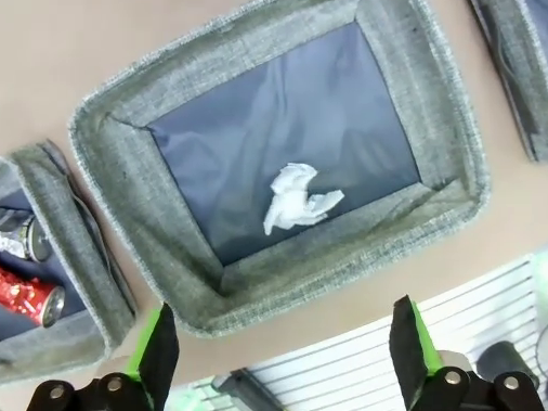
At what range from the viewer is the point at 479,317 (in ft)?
1.831

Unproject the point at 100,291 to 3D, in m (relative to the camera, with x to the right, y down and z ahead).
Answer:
(-0.166, 0.082, 0.344)

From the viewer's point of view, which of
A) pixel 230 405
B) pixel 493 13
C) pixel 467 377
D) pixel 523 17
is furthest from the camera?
pixel 230 405

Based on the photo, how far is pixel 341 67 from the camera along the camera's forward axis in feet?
1.075

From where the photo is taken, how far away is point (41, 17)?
0.323 meters

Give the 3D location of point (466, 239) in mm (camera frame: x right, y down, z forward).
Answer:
(199, 34, 372)

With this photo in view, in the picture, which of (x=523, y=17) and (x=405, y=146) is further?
(x=405, y=146)

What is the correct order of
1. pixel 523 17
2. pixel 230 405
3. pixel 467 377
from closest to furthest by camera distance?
pixel 467 377 → pixel 523 17 → pixel 230 405

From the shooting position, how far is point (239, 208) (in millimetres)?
363

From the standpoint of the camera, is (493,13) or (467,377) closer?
(467,377)

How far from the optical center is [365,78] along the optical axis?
1.080 feet

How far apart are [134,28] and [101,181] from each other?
15.2 centimetres

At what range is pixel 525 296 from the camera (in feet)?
1.794

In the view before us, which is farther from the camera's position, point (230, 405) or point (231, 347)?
point (230, 405)

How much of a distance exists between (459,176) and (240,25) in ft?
0.737

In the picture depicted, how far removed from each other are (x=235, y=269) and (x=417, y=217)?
0.579ft

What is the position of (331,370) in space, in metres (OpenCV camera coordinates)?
(0.094, 0.262, 0.585)

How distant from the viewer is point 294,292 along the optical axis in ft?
1.048

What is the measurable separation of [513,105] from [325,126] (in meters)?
0.192

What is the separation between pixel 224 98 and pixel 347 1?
0.452 feet

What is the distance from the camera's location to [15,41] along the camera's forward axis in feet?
1.081

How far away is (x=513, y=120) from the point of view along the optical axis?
13.26 inches

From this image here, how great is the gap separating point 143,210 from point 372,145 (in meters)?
0.215
